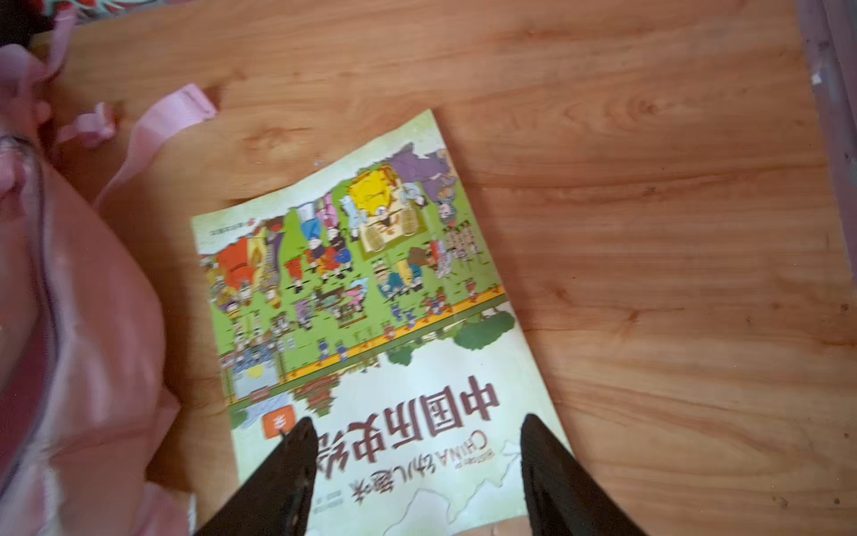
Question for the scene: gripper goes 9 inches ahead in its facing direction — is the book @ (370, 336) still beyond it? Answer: no
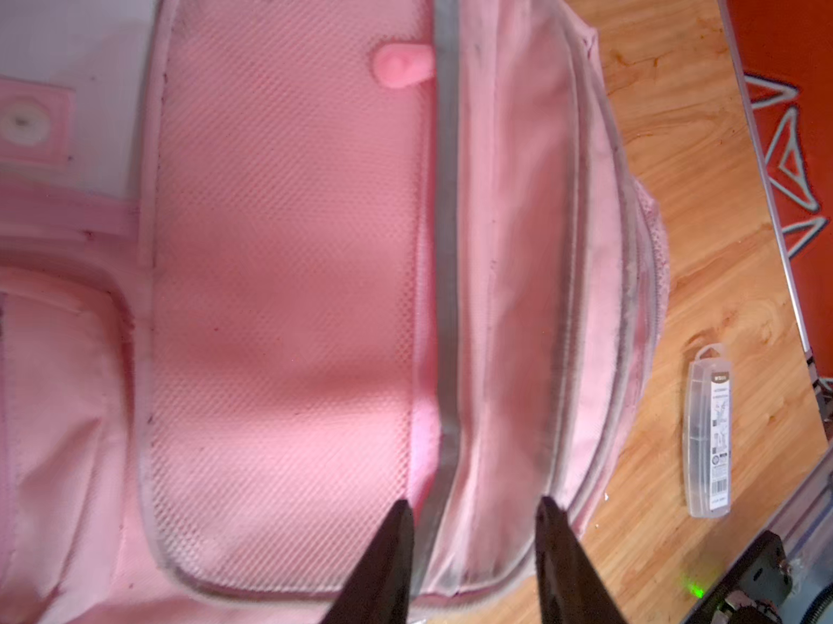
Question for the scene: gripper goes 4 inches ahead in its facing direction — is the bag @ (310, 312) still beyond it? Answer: no
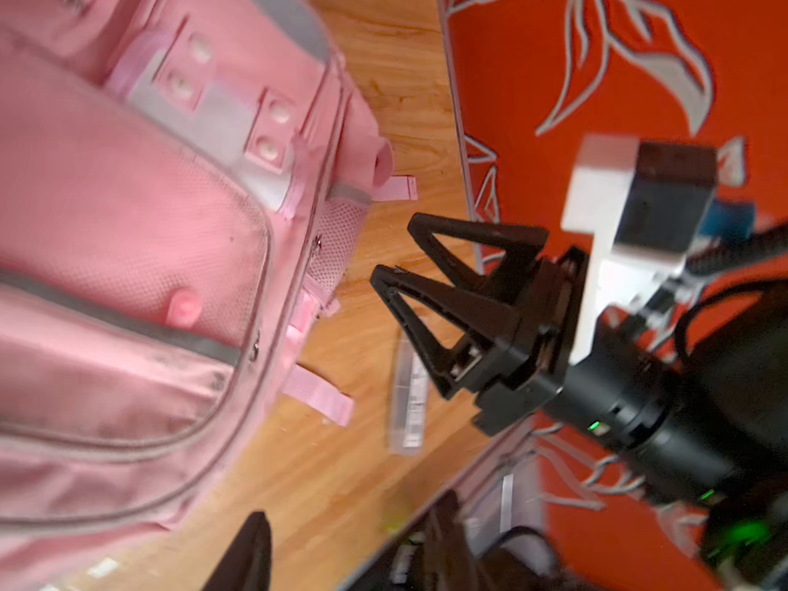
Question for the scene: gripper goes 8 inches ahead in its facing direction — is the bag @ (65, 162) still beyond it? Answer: no
